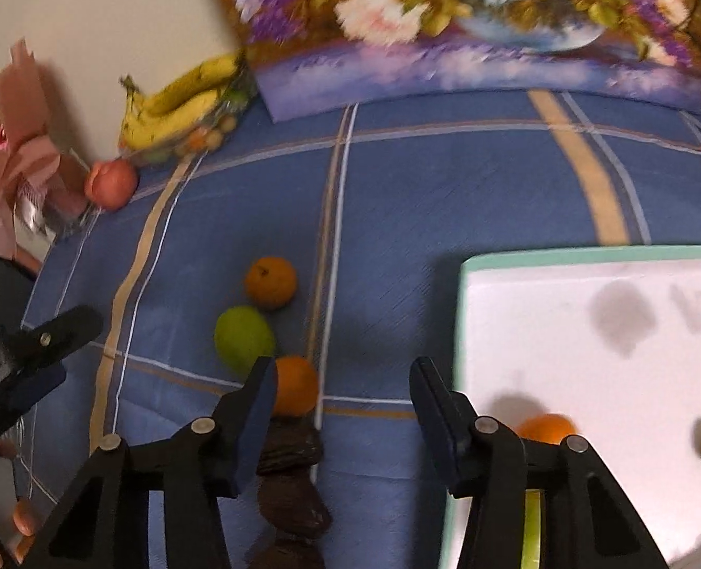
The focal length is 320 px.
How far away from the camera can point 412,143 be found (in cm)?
25.7

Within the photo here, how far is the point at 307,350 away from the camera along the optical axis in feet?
0.665

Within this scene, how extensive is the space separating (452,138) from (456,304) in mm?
152

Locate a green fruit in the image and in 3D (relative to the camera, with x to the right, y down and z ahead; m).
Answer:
(243, 346), at (-0.064, 0.038, 0.183)

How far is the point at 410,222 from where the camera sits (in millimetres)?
221

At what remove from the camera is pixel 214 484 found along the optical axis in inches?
2.44

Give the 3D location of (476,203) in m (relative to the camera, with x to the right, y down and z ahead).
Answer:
(0.090, -0.057, 0.212)

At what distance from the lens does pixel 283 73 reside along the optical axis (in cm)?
29.0

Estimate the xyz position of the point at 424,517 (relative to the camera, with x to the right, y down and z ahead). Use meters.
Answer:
(0.041, 0.126, 0.138)

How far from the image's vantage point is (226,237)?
0.268 metres

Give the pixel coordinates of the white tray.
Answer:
[468, 320]

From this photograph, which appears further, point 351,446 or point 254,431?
point 351,446

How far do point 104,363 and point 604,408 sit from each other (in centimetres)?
41.3

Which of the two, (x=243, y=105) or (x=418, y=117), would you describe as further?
(x=243, y=105)

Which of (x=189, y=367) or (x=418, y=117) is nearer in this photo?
(x=189, y=367)

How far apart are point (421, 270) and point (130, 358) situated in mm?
263

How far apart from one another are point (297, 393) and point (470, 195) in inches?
6.93

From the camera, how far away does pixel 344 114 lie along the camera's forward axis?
307mm

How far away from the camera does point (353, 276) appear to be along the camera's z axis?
21.6 cm
